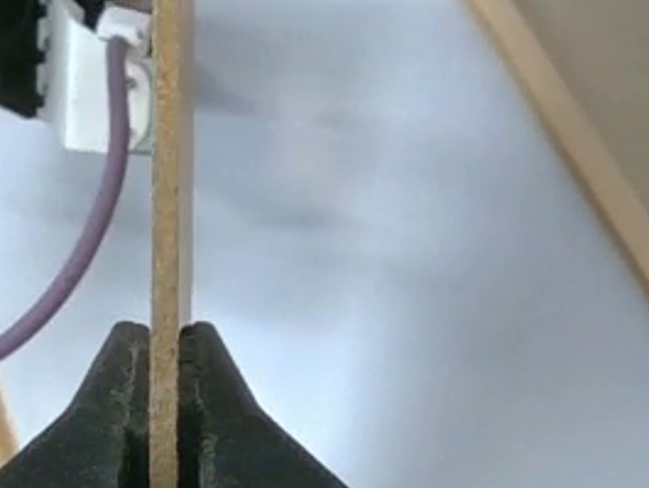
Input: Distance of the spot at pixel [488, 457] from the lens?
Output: 47.4 centimeters
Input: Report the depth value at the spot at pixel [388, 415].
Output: 48.9 centimeters
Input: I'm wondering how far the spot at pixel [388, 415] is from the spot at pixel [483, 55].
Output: 17.6 centimeters
